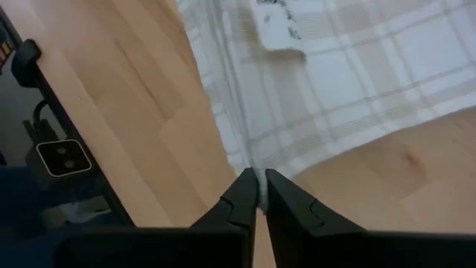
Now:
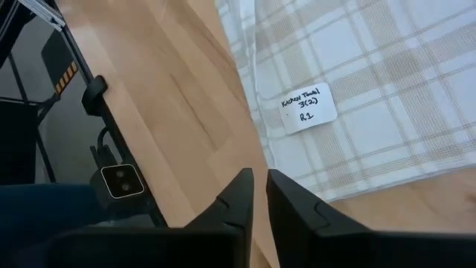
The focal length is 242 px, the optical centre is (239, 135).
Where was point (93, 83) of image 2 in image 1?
[23, 48]
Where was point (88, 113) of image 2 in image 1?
[21, 84]
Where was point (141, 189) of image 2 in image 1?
[88, 166]
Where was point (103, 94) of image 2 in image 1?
[37, 61]
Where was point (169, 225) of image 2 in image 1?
[123, 203]
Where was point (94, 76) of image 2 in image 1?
[24, 40]
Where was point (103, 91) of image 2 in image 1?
[37, 58]
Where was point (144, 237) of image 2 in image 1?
on the gripper
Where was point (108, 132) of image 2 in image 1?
[47, 105]
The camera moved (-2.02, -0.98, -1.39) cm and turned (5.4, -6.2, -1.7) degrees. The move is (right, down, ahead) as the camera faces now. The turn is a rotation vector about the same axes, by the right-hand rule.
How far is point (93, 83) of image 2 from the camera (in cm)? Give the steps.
Same point in image 1: (23, 48)
Lens distortion: small
Without the rotation = (23, 48) rotated by (-5.4, 6.2, 1.7) degrees = (73, 74)
Shift in x = 73 − 93 = -20 px
Pixels from centre = 73 − 239 = -166 px
Depth = (focal length × move right − pixels from centre × move ahead) ÷ shift = (242 × (-2.02) − (-166) × (-1.39)) ÷ (-20) = (-488.84 − 230.74) ÷ (-20) = -719.58 ÷ (-20) = 36.0 cm
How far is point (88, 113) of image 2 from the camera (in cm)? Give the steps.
Same point in image 1: (21, 84)
Lens distortion: small
Without the rotation = (21, 84) rotated by (-5.4, 6.2, 1.7) degrees = (68, 105)
Shift in x = 68 − 88 = -20 px
Pixels from centre = 68 − 239 = -171 px
Depth = (focal length × move right − pixels from centre × move ahead) ÷ shift = (242 × (-2.02) − (-171) × (-1.39)) ÷ (-20) = (-488.84 − 237.69) ÷ (-20) = -726.53 ÷ (-20) = 36.3 cm
